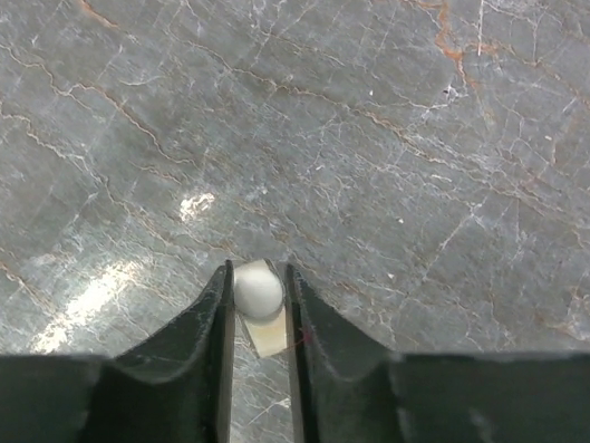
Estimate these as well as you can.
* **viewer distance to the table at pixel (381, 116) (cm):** 21.2
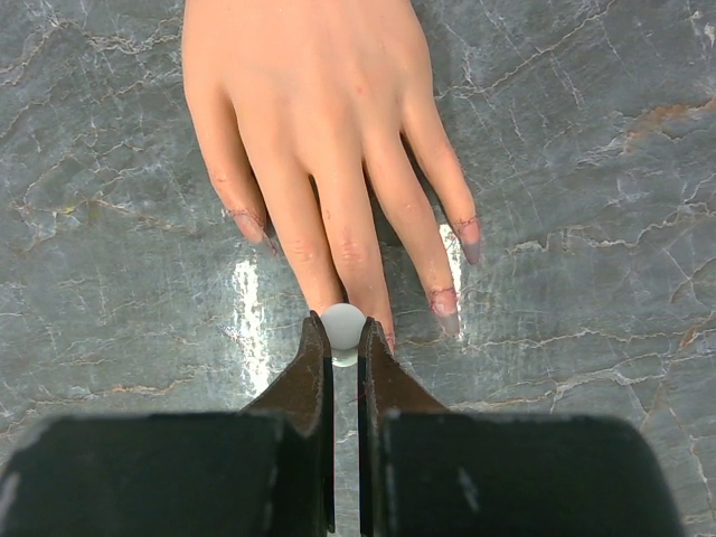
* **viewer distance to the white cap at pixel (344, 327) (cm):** 13.4
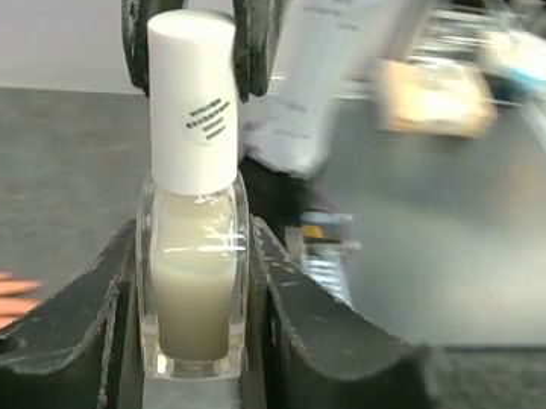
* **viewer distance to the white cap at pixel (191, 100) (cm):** 9.8
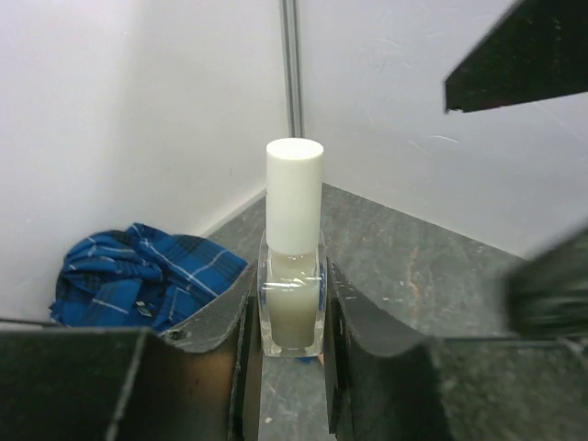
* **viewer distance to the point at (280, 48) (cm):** 78.0
